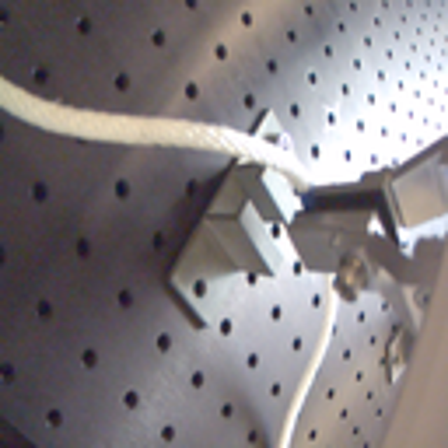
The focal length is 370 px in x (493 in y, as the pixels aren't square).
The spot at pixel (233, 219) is 26 millimetres above the tabletop.
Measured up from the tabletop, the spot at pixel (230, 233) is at 17 millimetres.
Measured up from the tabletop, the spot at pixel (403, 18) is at 0 millimetres.
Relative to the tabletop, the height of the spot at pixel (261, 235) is 29 millimetres.
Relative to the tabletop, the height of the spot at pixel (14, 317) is 0 millimetres.
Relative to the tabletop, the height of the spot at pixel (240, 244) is 19 millimetres.
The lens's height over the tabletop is 152 millimetres.
